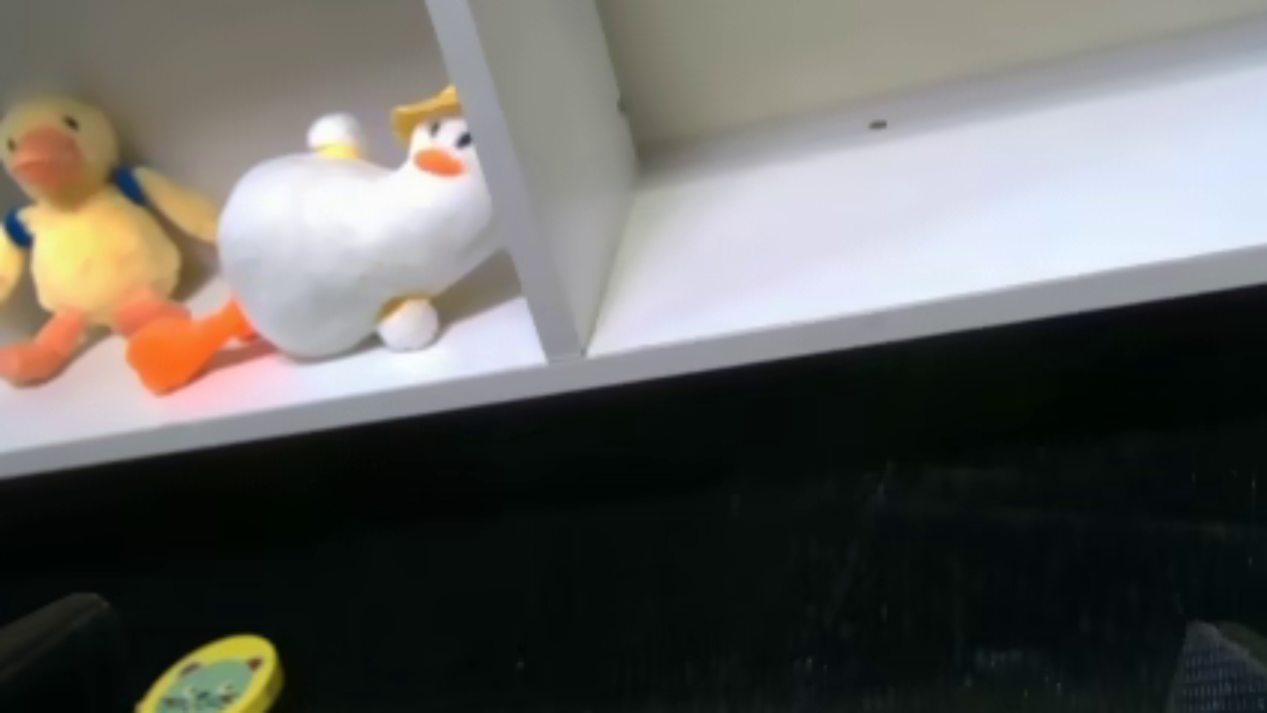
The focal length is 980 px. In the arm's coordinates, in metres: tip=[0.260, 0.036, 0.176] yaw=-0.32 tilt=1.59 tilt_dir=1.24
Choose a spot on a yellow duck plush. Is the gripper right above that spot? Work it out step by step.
Yellow duck plush: at (91, 229)
Where the gripper would land: below the image
Error right in the image ≈ -0.255 m
Error up in the image ≈ 0.342 m
Image right, in the arm's axes = (cos(yaw), sin(yaw)) = (cos(-0.32), sin(-0.32)) = (0.949, -0.315)
Image up, in the arm's axes = (-sin(yaw), cos(yaw)) = (0.315, 0.949)
Move = error right * image right + error up * image up = -0.255 * (0.949, -0.315) + 0.342 * (0.315, 0.949) = (-0.134, 0.405) m
New position = tip + move = (0.260, 0.036) + (-0.134, 0.405) = (0.126, 0.441) m
Length of the move = sqrt((-0.134)^2 + 0.405^2) = 0.427 m
Lined up (within 0.02 m)? 0.427 >= 0.02, so no
